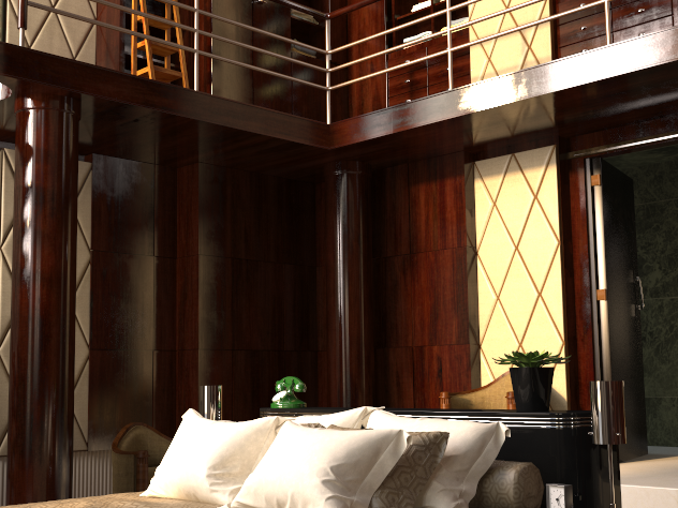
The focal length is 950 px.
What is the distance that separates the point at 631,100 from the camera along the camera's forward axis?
16.3 feet

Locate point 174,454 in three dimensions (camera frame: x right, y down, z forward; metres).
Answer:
(-0.54, 0.67, 3.14)

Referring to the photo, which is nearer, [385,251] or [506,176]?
[506,176]

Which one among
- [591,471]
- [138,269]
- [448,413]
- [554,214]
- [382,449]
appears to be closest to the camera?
[382,449]

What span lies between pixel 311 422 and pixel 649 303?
4193 mm

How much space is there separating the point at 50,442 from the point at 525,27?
3.19 meters

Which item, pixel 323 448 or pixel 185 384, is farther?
pixel 185 384

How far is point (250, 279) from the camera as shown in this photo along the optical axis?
6.41 meters

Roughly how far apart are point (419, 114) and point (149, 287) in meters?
2.07

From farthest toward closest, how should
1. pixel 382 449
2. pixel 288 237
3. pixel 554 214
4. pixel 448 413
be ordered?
1. pixel 288 237
2. pixel 554 214
3. pixel 448 413
4. pixel 382 449

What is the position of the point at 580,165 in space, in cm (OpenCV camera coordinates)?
(144, -53, 567)

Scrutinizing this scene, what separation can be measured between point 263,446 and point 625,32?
360cm

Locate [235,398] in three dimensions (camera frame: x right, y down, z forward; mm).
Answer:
(-678, 945, 6212)

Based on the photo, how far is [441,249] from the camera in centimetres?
608

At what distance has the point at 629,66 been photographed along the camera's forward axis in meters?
4.54

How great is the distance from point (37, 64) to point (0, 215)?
48.8 inches

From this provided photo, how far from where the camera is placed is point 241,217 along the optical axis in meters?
6.41

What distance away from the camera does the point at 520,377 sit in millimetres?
3142

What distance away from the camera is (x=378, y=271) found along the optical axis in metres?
6.45

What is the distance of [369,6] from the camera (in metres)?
6.91

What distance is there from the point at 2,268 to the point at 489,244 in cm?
291

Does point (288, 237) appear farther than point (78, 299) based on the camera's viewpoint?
Yes

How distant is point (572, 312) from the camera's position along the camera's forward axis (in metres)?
5.59
